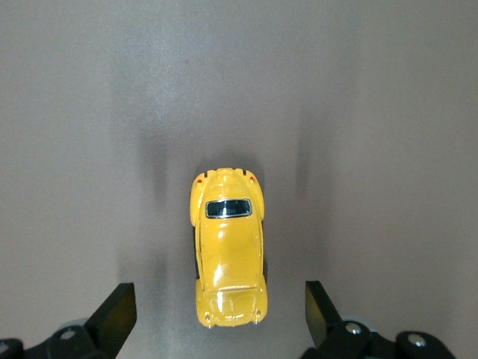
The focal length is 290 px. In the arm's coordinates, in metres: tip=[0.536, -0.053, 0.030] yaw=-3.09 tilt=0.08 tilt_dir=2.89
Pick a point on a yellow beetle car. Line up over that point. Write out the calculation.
Yellow beetle car: at (228, 250)
Going straight down, the gripper lands at: (221, 275)
Offset right in the image: about 0.005 m
Offset up in the image: about 0.015 m
Image right, in the arm's axes = (cos(yaw), sin(yaw)) = (cos(-3.09), sin(-3.09)) = (-0.999, -0.052)
Image up, in the arm's axes = (-sin(yaw), cos(yaw)) = (0.052, -0.999)
Move = offset right * image right + offset up * image up = 0.005 * (-0.999, -0.052) + 0.015 * (0.052, -0.999) = (-0.004, -0.015) m
New position = tip + move = (0.536, -0.053) + (-0.004, -0.015) = (0.532, -0.068) m
Distance to move = sqrt((-0.004)^2 + (-0.015)^2) = 0.016 m
Lined up already (within 0.02 m)? 0.016 < 0.02, so yes
